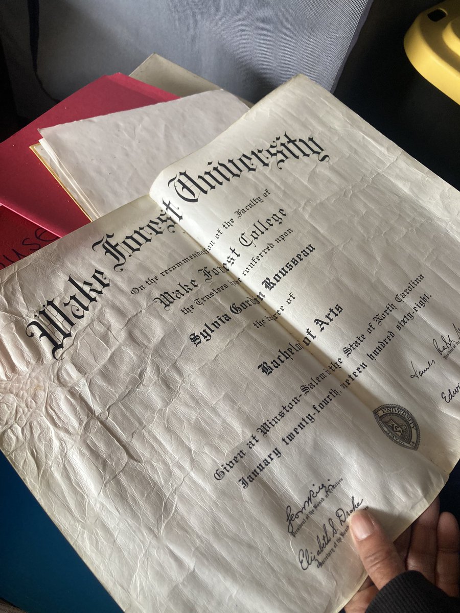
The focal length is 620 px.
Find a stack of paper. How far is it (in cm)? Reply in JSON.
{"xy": [132, 147], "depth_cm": 64.7}
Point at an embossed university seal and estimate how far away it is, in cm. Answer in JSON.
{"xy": [398, 425], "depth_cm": 49.6}
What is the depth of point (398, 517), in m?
0.464
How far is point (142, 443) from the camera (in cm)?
45.8
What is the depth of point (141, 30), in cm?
82.3
